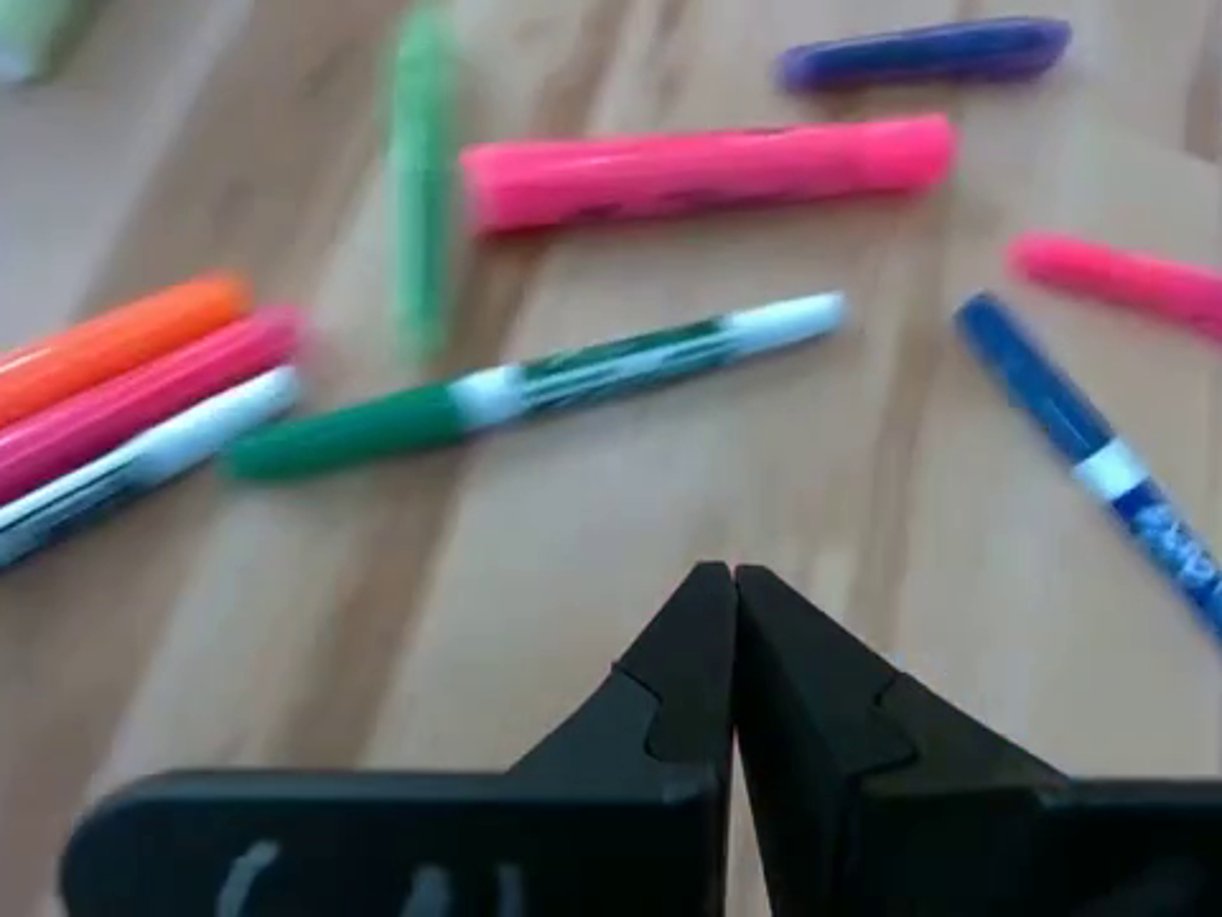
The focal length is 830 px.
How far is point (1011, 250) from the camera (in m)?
0.218
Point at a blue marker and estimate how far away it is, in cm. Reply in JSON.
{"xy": [1111, 472], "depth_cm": 19.4}
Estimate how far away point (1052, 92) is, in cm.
23.7
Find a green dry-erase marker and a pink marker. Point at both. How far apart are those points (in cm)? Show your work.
Green dry-erase marker: at (421, 419), depth: about 16.9 cm
Pink marker: at (546, 182), depth: about 18.3 cm
Gap in the image plane: about 5.8 cm
Depth gap = 18.3 - 16.9 = 1.4 cm
Distance = sqrt(gap in the image plane^2 + depth gap^2) = sqrt(5.8^2 + 1.4^2) = 6.0 cm
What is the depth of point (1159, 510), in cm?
19.3
